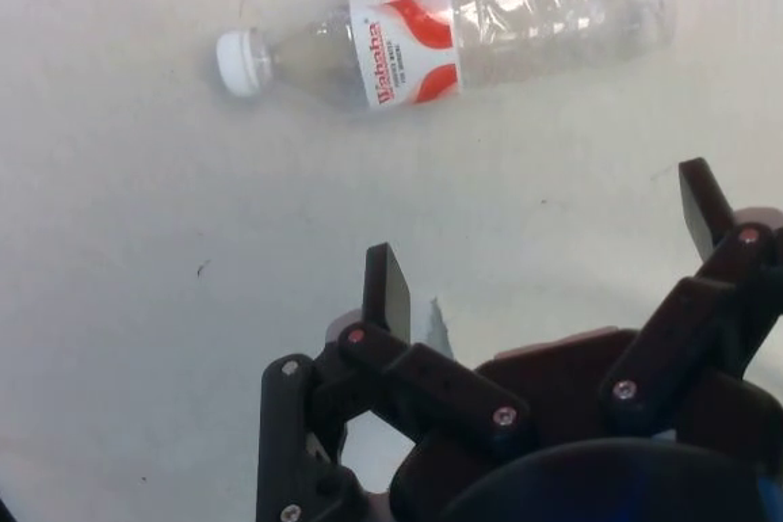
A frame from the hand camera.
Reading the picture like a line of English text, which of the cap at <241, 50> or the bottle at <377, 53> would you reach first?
the cap
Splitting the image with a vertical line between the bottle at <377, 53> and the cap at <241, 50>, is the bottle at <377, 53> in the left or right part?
right
